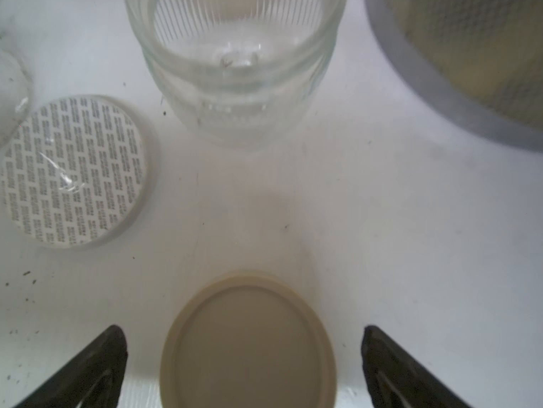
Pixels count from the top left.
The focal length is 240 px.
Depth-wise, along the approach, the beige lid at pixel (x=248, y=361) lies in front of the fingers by 0.6 centimeters.
